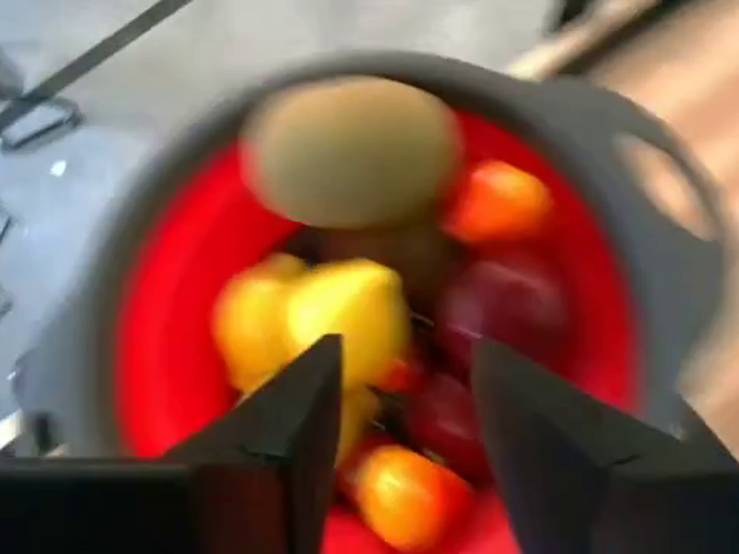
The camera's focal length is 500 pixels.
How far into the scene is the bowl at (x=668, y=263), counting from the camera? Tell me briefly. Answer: Depth: 0.148 m.
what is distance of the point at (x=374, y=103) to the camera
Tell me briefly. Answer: Around 0.167 m.
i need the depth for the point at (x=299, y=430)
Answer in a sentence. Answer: I'd say 0.066 m.
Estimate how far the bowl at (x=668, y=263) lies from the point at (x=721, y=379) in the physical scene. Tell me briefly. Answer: Somewhere around 0.247 m.
